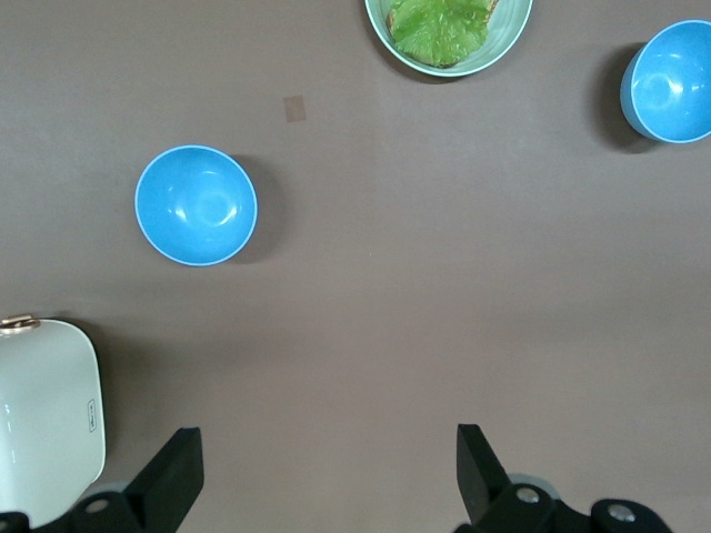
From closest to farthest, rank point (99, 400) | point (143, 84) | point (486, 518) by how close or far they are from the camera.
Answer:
point (486, 518) → point (143, 84) → point (99, 400)

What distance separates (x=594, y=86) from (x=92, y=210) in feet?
2.117

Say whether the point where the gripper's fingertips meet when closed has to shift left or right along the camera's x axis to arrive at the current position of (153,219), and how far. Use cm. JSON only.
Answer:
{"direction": "left", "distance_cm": 22.7}

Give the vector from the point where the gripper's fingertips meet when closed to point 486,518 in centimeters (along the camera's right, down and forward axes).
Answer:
(3.9, -0.7, -6.8)

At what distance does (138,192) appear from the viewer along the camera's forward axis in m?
0.476

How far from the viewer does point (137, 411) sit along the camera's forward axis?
0.576 meters

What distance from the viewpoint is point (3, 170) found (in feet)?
1.679

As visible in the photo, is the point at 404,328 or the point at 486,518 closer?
the point at 486,518

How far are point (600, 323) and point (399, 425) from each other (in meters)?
0.314

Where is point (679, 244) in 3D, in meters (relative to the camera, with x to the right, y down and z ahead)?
(0.437, -0.036, 0.582)

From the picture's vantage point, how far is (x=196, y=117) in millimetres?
516

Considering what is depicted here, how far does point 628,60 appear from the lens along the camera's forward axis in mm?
534

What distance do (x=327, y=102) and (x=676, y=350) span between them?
592 millimetres

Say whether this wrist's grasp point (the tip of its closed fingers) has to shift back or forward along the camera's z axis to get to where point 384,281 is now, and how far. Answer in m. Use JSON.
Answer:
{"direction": "forward", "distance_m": 0.401}

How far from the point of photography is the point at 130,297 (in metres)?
0.549

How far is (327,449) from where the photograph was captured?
60.4 centimetres

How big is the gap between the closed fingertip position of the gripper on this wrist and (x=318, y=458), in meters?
0.487

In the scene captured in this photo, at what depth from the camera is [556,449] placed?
62.6 cm

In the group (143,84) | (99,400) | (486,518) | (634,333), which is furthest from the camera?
(634,333)

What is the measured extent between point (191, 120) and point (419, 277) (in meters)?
0.343

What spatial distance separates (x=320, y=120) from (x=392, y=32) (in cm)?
12.8

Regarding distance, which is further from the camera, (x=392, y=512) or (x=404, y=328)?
(x=392, y=512)

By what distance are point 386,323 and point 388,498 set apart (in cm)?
26.5

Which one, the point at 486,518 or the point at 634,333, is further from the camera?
the point at 634,333

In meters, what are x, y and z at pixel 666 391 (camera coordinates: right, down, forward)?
(0.447, 0.175, 0.621)

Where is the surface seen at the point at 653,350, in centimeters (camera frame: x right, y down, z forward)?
(42.0, 11.3, 60.8)

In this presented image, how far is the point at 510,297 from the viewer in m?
0.580
